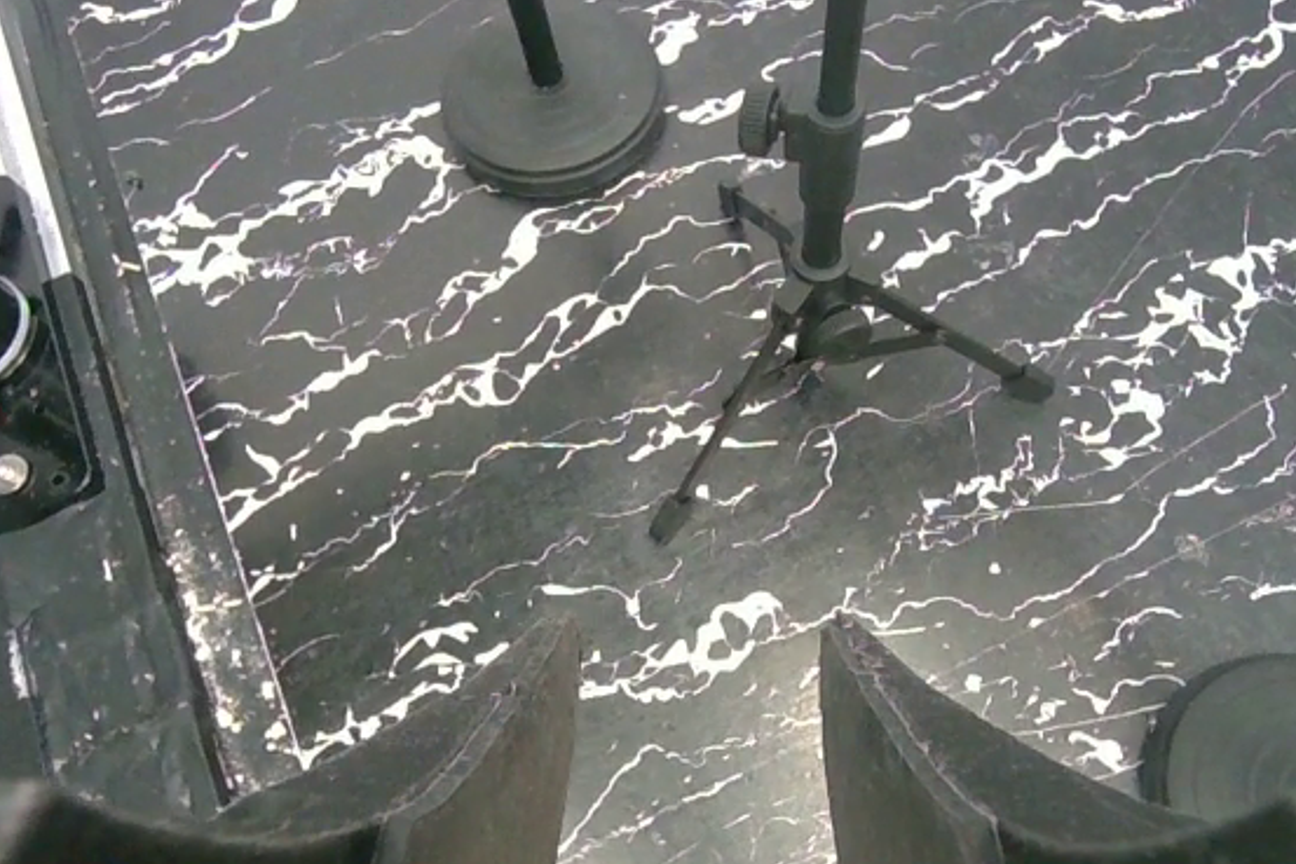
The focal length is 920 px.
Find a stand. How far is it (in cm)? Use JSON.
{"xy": [547, 129], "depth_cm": 44.8}
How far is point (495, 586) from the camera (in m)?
0.391
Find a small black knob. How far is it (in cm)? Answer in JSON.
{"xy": [760, 106], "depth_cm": 26.7}
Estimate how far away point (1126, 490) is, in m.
0.388
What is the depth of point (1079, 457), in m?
0.394
